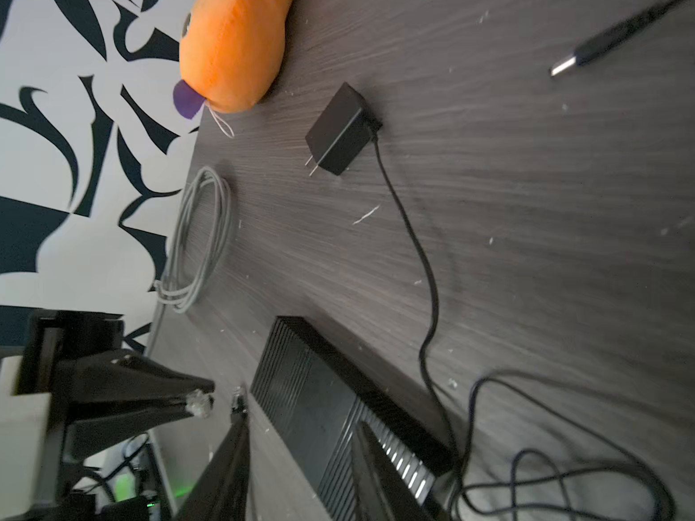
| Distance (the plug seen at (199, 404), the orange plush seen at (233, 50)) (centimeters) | 29 |
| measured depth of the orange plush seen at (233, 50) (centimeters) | 27 |
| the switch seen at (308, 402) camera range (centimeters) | 19 |
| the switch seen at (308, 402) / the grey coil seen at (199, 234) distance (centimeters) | 33 |
